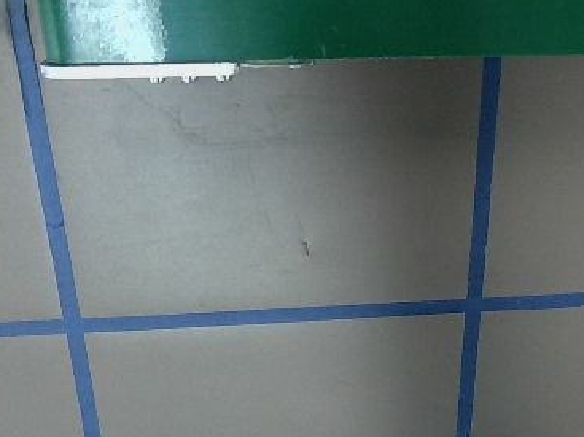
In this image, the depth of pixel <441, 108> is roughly 397 millimeters.
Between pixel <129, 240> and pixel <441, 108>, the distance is 189 millimeters.
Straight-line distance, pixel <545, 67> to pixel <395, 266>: 141 millimeters.
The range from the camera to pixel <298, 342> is 454 millimeters.
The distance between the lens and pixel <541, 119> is 401 millimeters.
